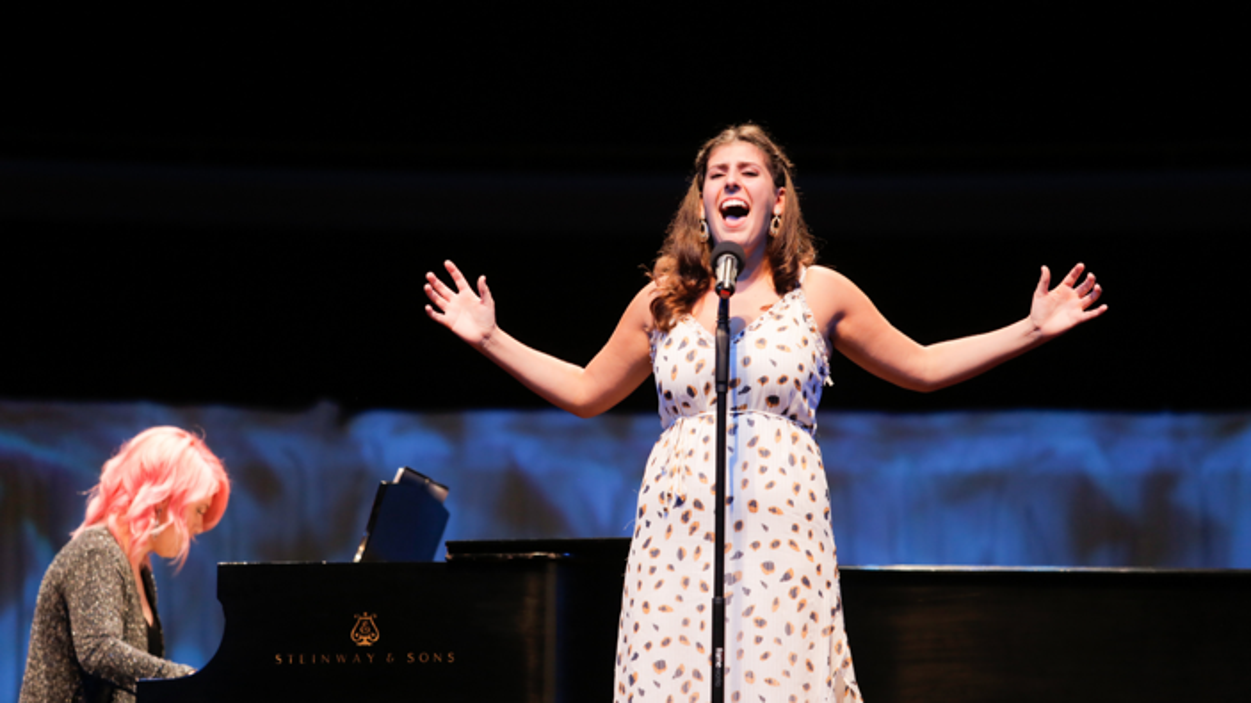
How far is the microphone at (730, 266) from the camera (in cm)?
827.2
